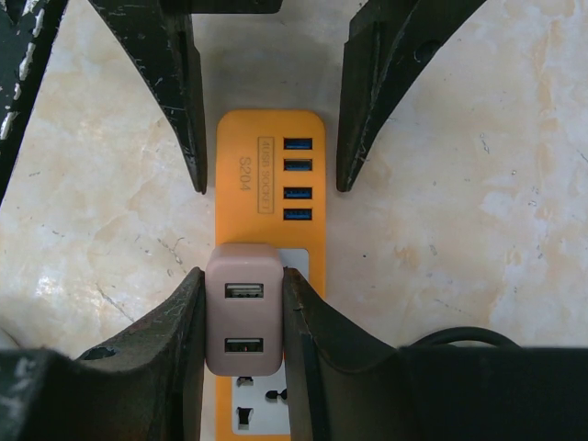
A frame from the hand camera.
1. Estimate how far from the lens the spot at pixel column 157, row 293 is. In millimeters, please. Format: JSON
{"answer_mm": 199}
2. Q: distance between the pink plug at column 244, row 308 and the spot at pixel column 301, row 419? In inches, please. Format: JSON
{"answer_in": 1.8}
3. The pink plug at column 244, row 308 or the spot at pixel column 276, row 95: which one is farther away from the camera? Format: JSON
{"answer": "spot at pixel column 276, row 95"}
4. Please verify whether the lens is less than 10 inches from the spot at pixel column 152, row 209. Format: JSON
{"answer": true}
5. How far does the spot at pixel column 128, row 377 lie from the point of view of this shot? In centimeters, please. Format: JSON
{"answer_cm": 4.7}
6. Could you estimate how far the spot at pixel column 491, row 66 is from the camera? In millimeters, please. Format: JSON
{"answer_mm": 217}
